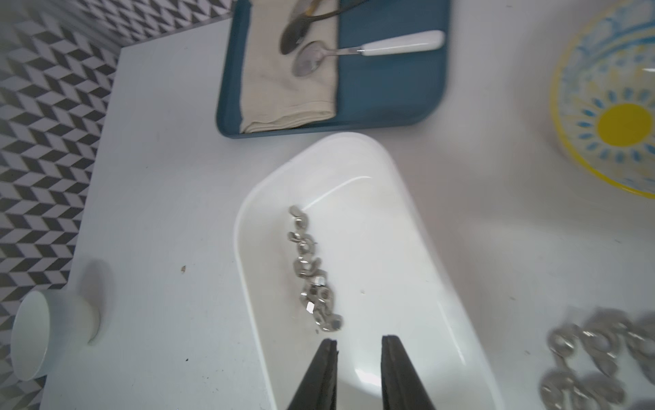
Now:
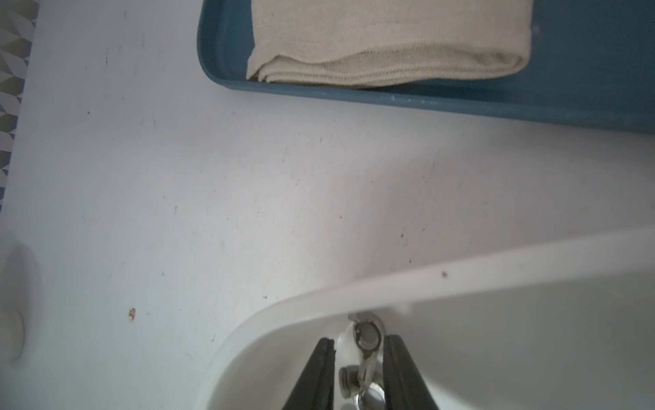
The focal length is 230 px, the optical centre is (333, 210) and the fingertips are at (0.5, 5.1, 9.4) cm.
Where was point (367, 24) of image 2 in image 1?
[284, 107]
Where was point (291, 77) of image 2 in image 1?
[260, 129]
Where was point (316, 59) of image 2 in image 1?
[268, 121]
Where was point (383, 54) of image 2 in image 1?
[291, 116]
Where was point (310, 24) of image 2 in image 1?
[265, 108]
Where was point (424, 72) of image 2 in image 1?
[306, 120]
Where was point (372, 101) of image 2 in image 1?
[291, 133]
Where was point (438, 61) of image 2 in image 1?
[309, 116]
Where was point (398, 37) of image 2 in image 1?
[294, 110]
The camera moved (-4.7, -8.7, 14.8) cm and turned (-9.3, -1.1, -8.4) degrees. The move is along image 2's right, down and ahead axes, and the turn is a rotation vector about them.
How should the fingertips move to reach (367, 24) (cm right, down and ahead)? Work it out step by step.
In image 1: (284, 107)
Lens distortion: small
Without the rotation = (284, 107) rotated by (9.3, 1.1, 8.4) degrees = (304, 52)
Disparity in x = 304 - 367 = -63 px
Pixels from centre = 304 - 333 = -29 px
Depth = (focal length * move right - pixels from centre * move ahead) / disparity = (230 * (-4.7) - (-29) * 14.8) / (-63) = (-1081 - (-429.2)) / (-63) = -651.8 / (-63) = 10.3 cm
Right of the camera ≈ 1.5 cm
Down from the camera ≈ -7.8 cm
Offset = (right, down, depth) - fingertips = (1.5, -7.8, 10.3) - (0.5, 5.1, 9.4) = (1.0, -12.9, 0.9) cm
Would the fingertips close on that exact spot? no
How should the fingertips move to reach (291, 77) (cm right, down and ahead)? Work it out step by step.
In image 1: (260, 129)
Lens distortion: small, but non-square pixels can throw off triangulation
Estimated depth ≈ 11.9 cm
Right of the camera ≈ -2.2 cm
Down from the camera ≈ -6.5 cm
Offset = (right, down, depth) - fingertips = (-2.2, -6.5, 11.9) - (0.5, 5.1, 9.4) = (-2.7, -11.6, 2.5) cm
Would the fingertips close on that exact spot? no
